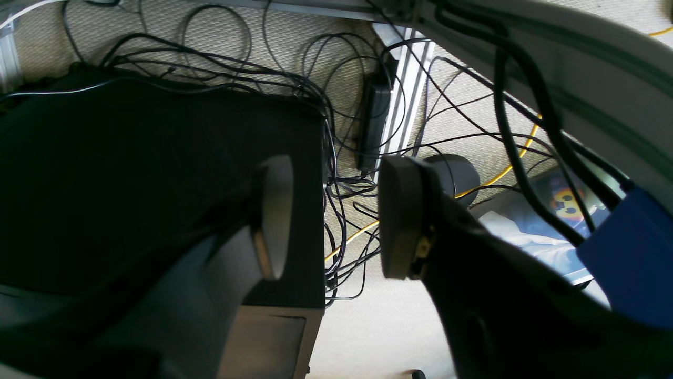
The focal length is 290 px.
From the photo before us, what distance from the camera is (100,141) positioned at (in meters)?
0.364

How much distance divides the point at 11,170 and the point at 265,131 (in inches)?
11.41

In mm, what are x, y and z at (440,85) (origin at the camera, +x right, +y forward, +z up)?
(211, 613, 230)

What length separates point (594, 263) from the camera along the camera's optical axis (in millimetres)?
140

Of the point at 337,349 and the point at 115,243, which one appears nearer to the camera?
the point at 115,243

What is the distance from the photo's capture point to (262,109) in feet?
1.709

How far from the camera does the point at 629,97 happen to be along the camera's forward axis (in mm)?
138

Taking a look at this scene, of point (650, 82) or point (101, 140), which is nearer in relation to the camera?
point (650, 82)

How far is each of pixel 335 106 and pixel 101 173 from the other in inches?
16.69

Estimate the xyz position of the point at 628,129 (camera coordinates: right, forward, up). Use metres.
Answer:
(0.142, 0.139, 0.031)

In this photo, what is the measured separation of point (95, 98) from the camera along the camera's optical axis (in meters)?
0.447

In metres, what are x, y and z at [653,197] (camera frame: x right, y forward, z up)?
(0.140, 0.126, -0.002)

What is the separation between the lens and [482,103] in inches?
25.35

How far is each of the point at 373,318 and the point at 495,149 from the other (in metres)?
0.755

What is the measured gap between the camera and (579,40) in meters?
0.165

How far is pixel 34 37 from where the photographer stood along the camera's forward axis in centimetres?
51.0

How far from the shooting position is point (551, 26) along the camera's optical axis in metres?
0.185

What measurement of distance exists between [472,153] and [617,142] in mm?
615

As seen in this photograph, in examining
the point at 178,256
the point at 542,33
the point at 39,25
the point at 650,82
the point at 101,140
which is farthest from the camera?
the point at 39,25

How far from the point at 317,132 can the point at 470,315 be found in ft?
1.449

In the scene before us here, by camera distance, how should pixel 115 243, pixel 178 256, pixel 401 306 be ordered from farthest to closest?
1. pixel 401 306
2. pixel 115 243
3. pixel 178 256

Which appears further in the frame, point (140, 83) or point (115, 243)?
point (140, 83)

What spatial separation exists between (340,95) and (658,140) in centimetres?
52.8
